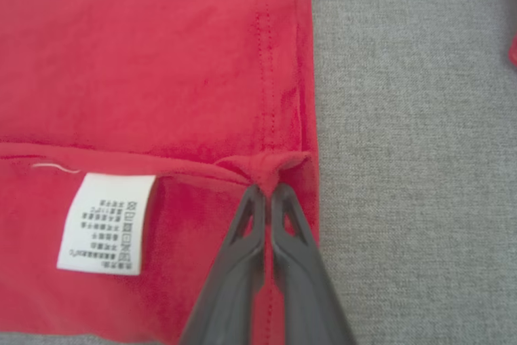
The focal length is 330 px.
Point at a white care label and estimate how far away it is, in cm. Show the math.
Pixel: (106, 223)
Edges: (97, 273), (113, 175)
Span in pixels = √((113 − 97)² + (273 − 175)²) = 99 px
Actual span ≈ 3.3 cm
Distance = focal length × actual span ÷ span in pixels = 330 × 3.3 ÷ 99 = 11.0 cm
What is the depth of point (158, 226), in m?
0.123
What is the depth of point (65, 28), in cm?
15.1
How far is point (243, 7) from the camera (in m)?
0.154
